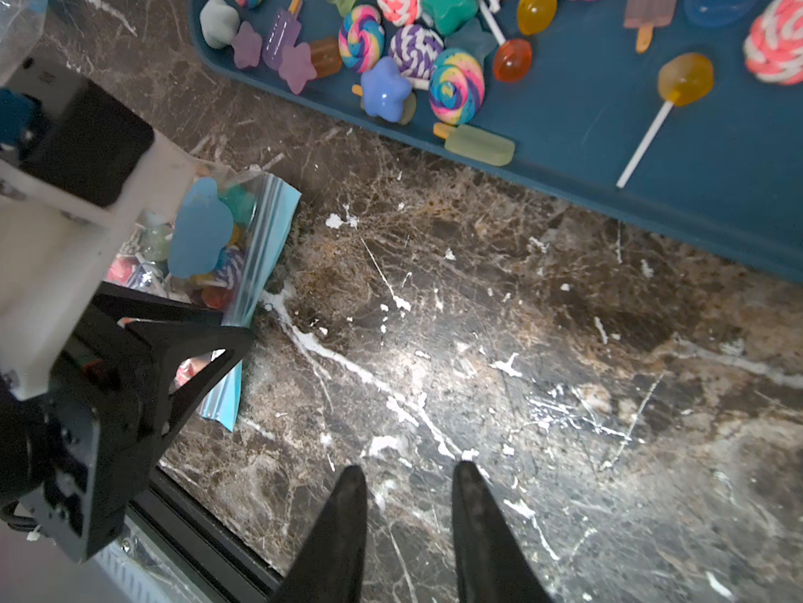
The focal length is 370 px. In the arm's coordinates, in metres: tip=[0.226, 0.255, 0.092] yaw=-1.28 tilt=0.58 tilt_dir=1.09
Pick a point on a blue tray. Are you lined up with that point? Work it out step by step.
Blue tray: at (735, 177)
Where the gripper would land: (484, 379)
Gap right in the image ≈ 0.084 m
Gap up in the image ≈ 0.079 m
Image right, in the arm's axes = (cos(yaw), sin(yaw)) = (cos(-1.28), sin(-1.28)) = (0.287, -0.958)
Image up, in the arm's axes = (-sin(yaw), cos(yaw)) = (0.958, 0.287)
Move = gap right · image right + gap up · image up = 0.084 · (0.287, -0.958) + 0.079 · (0.958, 0.287) = (0.100, -0.058) m
Goal = tip + move = (0.226, 0.255) + (0.100, -0.058) = (0.326, 0.197) m
Distance to move = √(0.100² + (-0.058)²) = 0.116 m
Lined up (within 0.02 m)? 0.116 ≥ 0.02, so no
